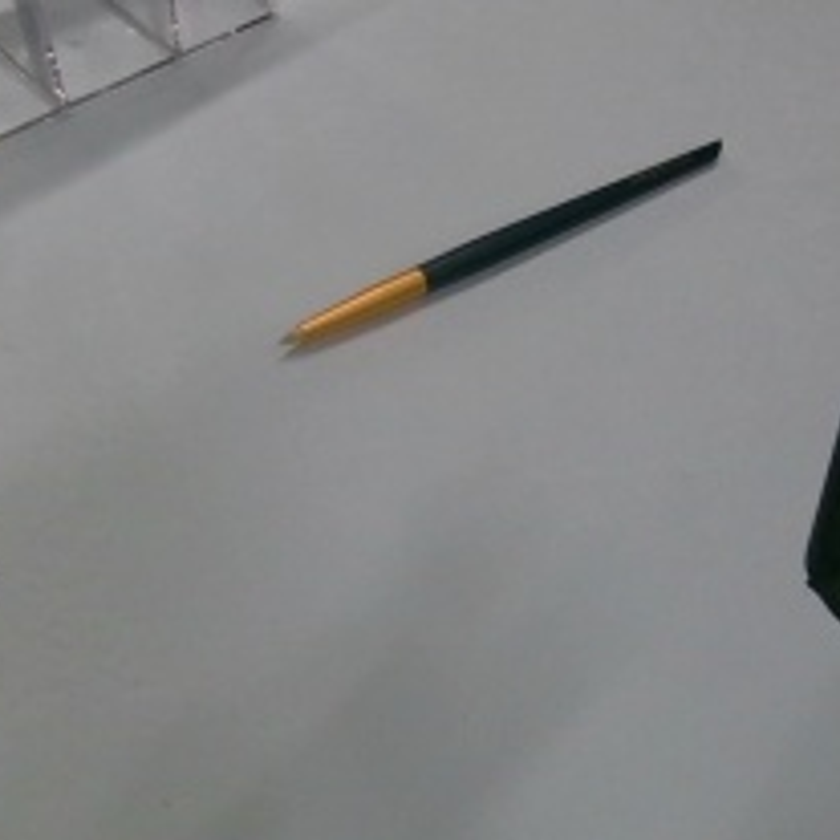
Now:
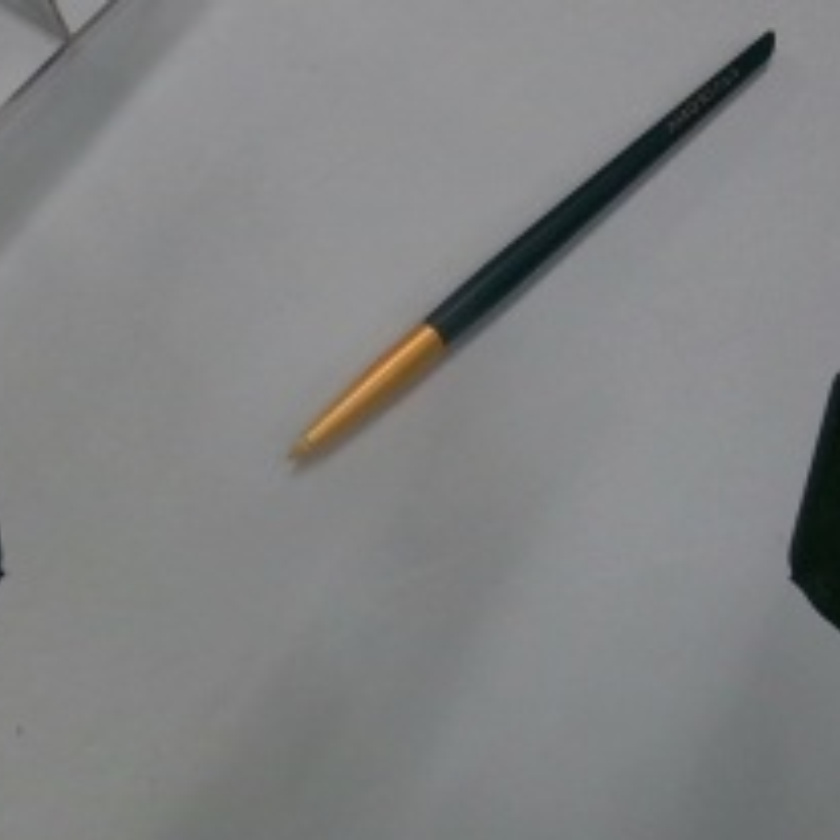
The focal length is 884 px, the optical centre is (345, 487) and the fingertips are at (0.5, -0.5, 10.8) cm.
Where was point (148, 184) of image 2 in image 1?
[213, 153]
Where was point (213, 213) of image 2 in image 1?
[260, 179]
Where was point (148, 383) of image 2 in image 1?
[178, 278]
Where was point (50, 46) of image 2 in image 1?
[161, 56]
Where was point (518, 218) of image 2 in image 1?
[505, 223]
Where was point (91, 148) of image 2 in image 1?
[174, 123]
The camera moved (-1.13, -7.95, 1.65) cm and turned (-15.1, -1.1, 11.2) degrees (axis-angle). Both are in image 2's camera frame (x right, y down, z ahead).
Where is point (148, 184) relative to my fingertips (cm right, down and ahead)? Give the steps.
In image 1: (213, 153)
Lens distortion: small
Without the rotation = (213, 153) rotated by (15.1, 1.1, -11.2) degrees = (116, -109)
Shift in y = -109 - 184 = -293 px
Pixels from centre = -109 - 487 = -596 px
Depth = (focal length * move down - pixels from centre * move ahead) / shift = (884 * (-7.95) - (-596) * 1.65) / (-293) = (-7027.8 - (-983.4)) / (-293) = -6044.4 / (-293) = 20.6 cm
Right of the camera = (x - centre x) * depth / focal length = (148 - 345) * 20.6 / 884 = -4.6 cm
Down from the camera = (y - centre y) * depth / focal length = (184 - 487) * 20.6 / 884 = -7.1 cm
Offset = (right, down, depth) - fingertips = (-4.6, -7.1, 20.6) - (0.5, -0.5, 10.8) = (-5.1, -6.6, 9.8) cm
Between the fingers? no
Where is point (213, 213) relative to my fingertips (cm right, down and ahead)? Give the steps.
In image 1: (260, 179)
Lens distortion: small
Without the rotation = (260, 179) rotated by (15.1, 1.1, -11.2) degrees = (176, -88)
Shift in y = -88 - 213 = -301 px
Pixels from centre = -88 - 487 = -575 px
Depth = (focal length * move down - pixels from centre * move ahead) / shift = (884 * (-7.95) - (-575) * 1.65) / (-301) = (-7027.8 - (-948.75)) / (-301) = -6079.05 / (-301) = 20.2 cm
Right of the camera = (x - centre x) * depth / focal length = (213 - 345) * 20.2 / 884 = -3.0 cm
Down from the camera = (y - centre y) * depth / focal length = (213 - 487) * 20.2 / 884 = -6.3 cm
Offset = (right, down, depth) - fingertips = (-3.0, -6.3, 20.2) - (0.5, -0.5, 10.8) = (-3.5, -5.8, 9.4) cm
Between the fingers? no
